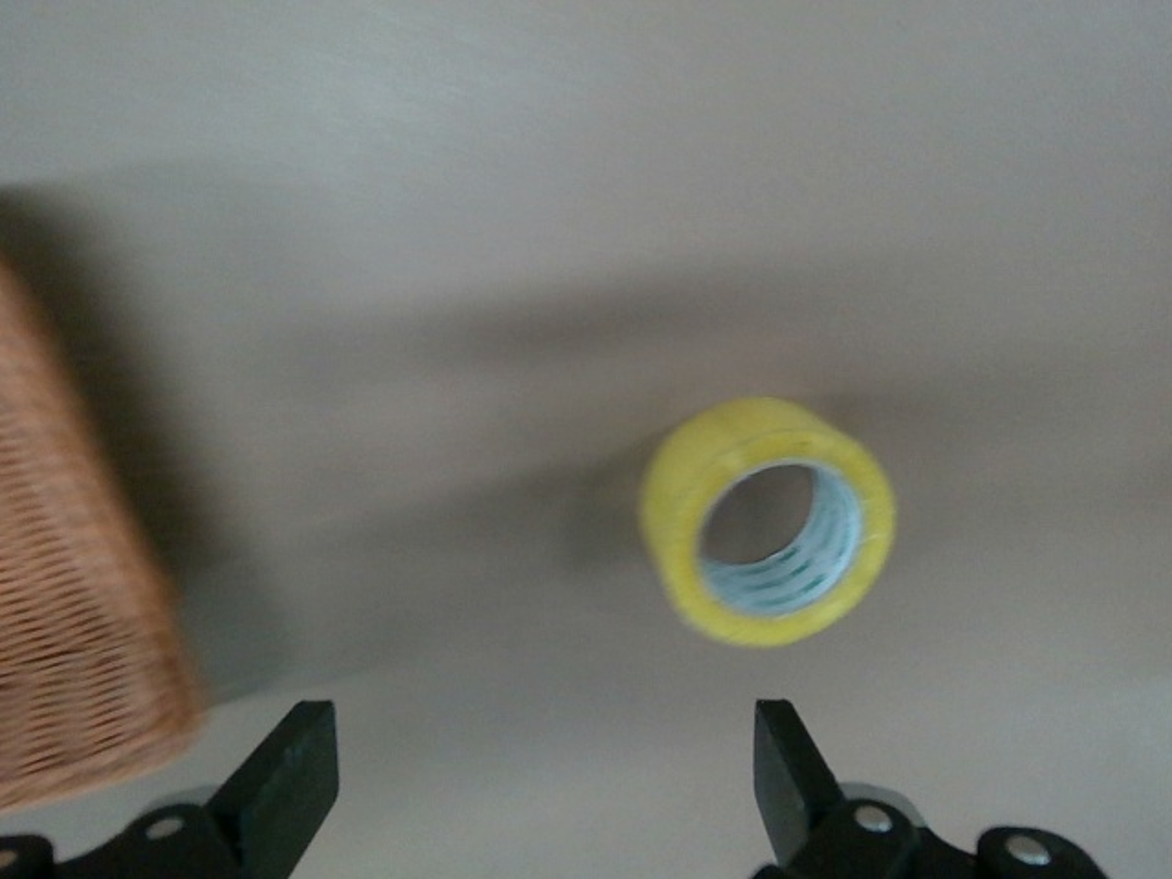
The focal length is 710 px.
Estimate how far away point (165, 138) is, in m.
0.263
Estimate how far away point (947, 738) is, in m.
0.430
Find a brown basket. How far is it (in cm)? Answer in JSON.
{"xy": [99, 694], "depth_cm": 29.0}
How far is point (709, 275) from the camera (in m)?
0.315
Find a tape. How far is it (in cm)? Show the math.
Pixel: (779, 599)
Opposite edges: (718, 405), (819, 631)
Apparent span = √((819 − 718)² + (631 − 405)²) = 248 px
True span ≈ 11.6 cm
Distance from the camera = focal length × true span / apparent span = 710 × 11.6 / 248 = 33.2 cm
